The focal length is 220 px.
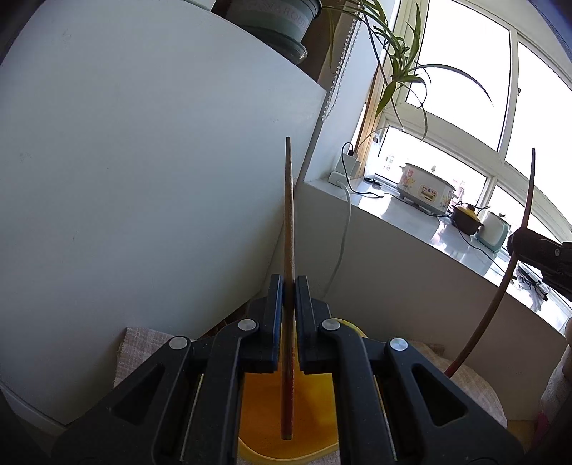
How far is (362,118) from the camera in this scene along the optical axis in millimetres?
628

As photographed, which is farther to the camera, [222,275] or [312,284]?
[312,284]

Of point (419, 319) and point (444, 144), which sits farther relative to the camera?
point (444, 144)

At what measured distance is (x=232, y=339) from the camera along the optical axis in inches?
2.77

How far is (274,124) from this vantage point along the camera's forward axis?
297mm

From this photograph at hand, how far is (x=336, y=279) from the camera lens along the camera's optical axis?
0.473m

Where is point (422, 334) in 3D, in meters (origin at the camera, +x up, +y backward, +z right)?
(-0.257, -0.401, 0.319)

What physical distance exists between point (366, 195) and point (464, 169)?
2.597ft

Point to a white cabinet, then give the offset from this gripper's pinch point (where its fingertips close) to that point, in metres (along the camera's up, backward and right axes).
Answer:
[143, 179], offset (0.077, -0.035, -0.129)

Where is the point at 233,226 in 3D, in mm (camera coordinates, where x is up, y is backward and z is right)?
(-1, -334, -83)

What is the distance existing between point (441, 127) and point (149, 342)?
4.327ft

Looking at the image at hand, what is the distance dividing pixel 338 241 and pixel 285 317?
14.16 inches

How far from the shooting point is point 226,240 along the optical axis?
0.335m

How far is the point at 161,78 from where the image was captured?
12.7cm

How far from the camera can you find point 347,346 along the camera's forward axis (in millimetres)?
66

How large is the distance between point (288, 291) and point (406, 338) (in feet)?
1.568

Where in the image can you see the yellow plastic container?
(315, 411)

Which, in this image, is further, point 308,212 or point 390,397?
point 308,212

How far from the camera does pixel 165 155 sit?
0.174 meters

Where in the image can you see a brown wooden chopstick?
(290,215)
